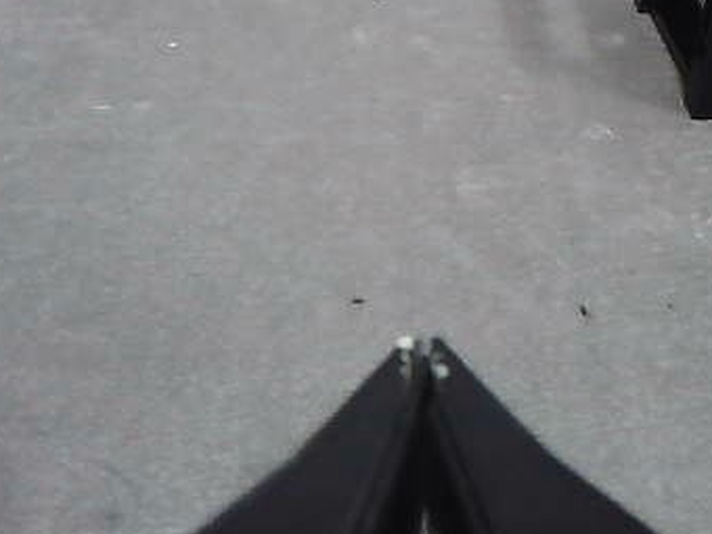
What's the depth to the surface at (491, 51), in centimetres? 44 centimetres.
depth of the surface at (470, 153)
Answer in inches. 15 inches.
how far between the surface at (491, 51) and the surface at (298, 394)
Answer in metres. 0.23 metres.
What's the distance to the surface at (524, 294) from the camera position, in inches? 12 inches.
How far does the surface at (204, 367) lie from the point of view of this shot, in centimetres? 29 centimetres.
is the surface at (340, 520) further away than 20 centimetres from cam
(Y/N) N.
